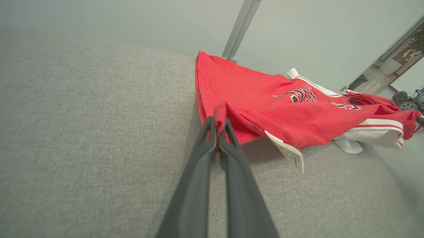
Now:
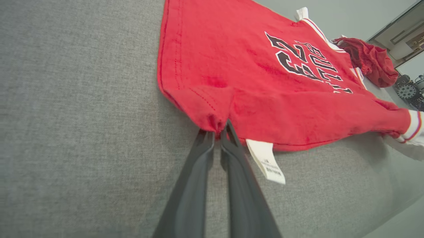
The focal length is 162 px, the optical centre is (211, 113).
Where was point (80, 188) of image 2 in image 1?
out of view
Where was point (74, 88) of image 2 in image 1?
out of view
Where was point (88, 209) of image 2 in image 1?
out of view
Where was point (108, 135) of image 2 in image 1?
out of view
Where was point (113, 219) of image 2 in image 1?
out of view
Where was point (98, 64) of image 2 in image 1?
out of view
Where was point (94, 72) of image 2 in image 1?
out of view
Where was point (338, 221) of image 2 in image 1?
out of view
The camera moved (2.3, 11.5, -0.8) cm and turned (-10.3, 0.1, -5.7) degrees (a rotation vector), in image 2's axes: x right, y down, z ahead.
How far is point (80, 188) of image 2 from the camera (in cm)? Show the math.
Same point in image 1: out of view, so can't triangulate
Estimated depth ≈ 8.7 cm
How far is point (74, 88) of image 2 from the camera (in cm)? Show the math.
Same point in image 1: out of view, so can't triangulate
Estimated depth ≈ 10.5 cm
